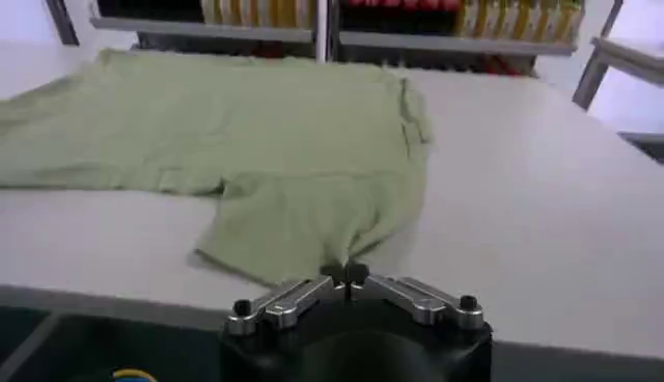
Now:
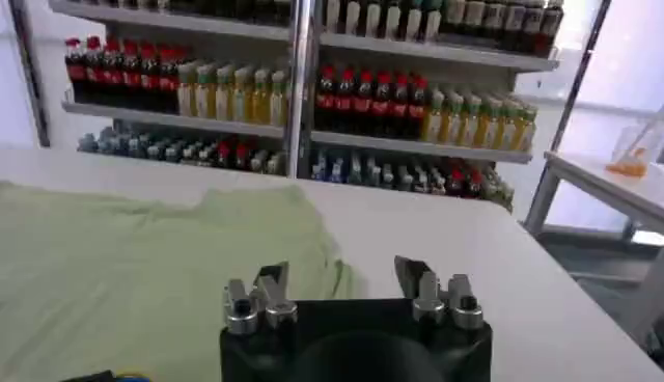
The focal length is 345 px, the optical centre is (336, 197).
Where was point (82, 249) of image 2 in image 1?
[155, 124]
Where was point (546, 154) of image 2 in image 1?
[595, 39]
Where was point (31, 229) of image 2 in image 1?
[108, 112]
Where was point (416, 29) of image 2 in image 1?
out of view
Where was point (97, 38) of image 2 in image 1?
out of view
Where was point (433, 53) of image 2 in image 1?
out of view
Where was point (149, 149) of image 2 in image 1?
hidden
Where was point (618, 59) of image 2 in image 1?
out of view
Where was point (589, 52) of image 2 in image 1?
out of view
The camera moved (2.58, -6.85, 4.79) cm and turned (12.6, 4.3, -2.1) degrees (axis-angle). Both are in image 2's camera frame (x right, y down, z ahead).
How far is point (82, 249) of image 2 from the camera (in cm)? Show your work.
In image 1: (155, 124)
Lens distortion: small
Without the rotation = (155, 124) rotated by (-12.6, -4.3, 2.1) degrees = (127, 192)
Parallax in y = 192 - 249 = -57 px
Pixels from centre = 192 - 197 = -5 px
Depth = (focal length * move down - pixels from centre * move ahead) / parallax = (345 * (-6.85) - (-5) * 4.79) / (-57) = (-2363.25 - (-23.95)) / (-57) = -2339.3 / (-57) = 41.0 cm
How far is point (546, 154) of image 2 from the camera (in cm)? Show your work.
In image 1: (595, 39)
Lens distortion: small
Without the rotation = (595, 39) rotated by (-12.6, -4.3, 2.1) degrees = (545, 137)
Parallax in y = 137 - 154 = -17 px
Pixels from centre = 137 - 197 = -60 px
Depth = (focal length * move down - pixels from centre * move ahead) / parallax = (345 * (-6.85) - (-60) * 4.79) / (-17) = (-2363.25 - (-287.4)) / (-17) = -2075.85 / (-17) = 122.1 cm
